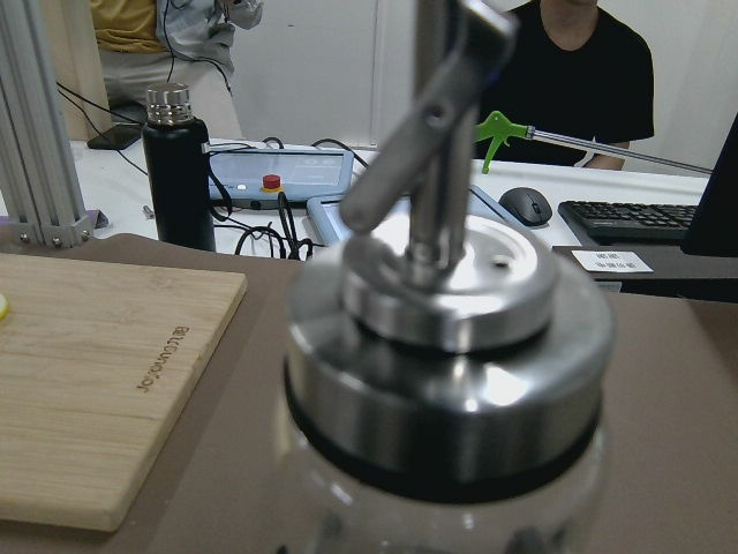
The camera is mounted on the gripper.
(1) the point at (573, 180) further from lens than the point at (330, 447)
Solution: Yes
(2) Looking at this photo, would you say the point at (236, 202) is nearer to the camera than the point at (68, 321)?
Solution: No
(3) For the point at (356, 162) and the point at (351, 462), whose distance to the camera is larger?
Solution: The point at (356, 162)
(4) depth from camera for the point at (153, 132)
Roughly is fine.
Solution: 619 millimetres
(5) Not the pixel distance, the real one: how far is the point at (330, 447) from the point at (573, 180)? Roughly is fine.
Solution: 1007 millimetres
